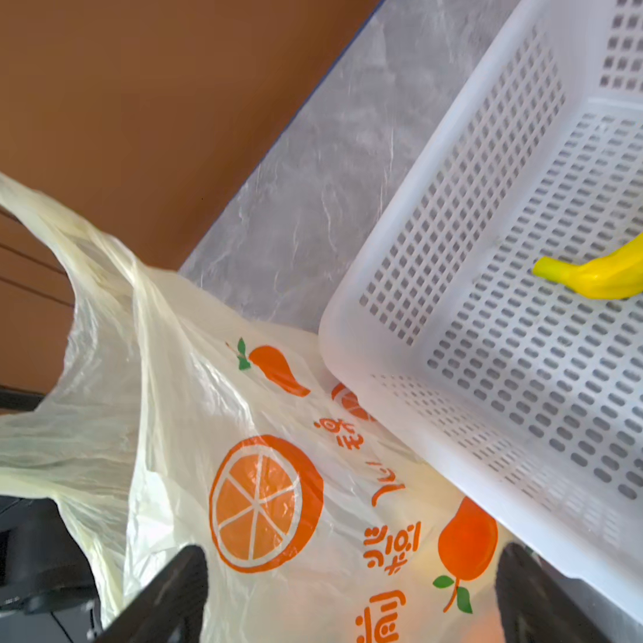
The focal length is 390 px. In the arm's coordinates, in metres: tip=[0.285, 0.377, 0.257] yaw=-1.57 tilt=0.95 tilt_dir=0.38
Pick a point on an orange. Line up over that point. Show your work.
Orange: pixel (268, 485)
Going straight down, the gripper lands at: (470, 532)
Gap right in the image ≈ -0.067 m
Gap up in the image ≈ 0.021 m
Image right, in the arm's axes = (cos(yaw), sin(yaw)) = (cos(-1.57), sin(-1.57)) = (0.001, -1.000)
Image up, in the arm's axes = (-sin(yaw), cos(yaw)) = (1.000, 0.001)
Move = gap right * image right + gap up * image up = -0.067 * (0.001, -1.000) + 0.021 * (1.000, 0.001) = (0.021, 0.067) m
Goal = tip + move = (0.285, 0.377) + (0.021, 0.067) = (0.306, 0.444) m
Distance to move = sqrt(0.021^2 + 0.067^2) = 0.070 m
Lined up already (within 0.02 m)? 0.070 >= 0.02, so no
